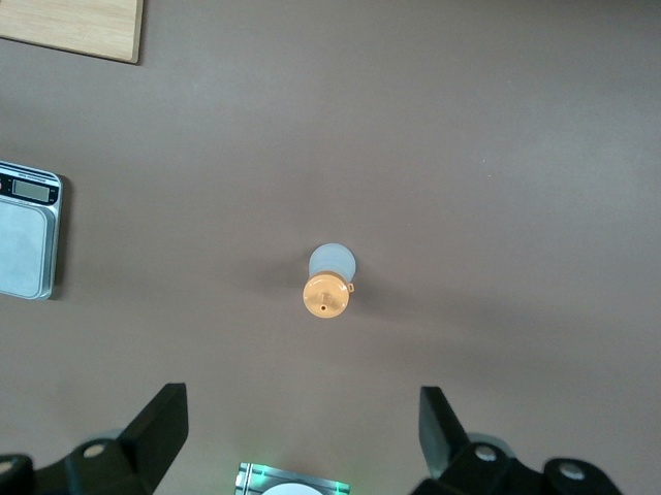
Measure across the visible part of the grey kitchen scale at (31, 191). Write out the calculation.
True size ≈ 19.8 cm
Opposite edges: (30, 168), (30, 298)
Apparent size = 298 - 168 = 130 px
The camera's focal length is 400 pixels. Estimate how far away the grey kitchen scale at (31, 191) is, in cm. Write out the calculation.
Distance from the camera = focal length · true size / apparent size = 400 · 19.8 / 130 = 60.9 cm
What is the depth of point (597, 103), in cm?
55.2
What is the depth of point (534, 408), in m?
0.646
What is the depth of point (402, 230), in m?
0.600
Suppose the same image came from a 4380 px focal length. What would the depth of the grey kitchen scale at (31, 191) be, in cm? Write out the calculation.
Distance from the camera = focal length · true size / apparent size = 4380 · 19.8 / 130 = 667.1 cm
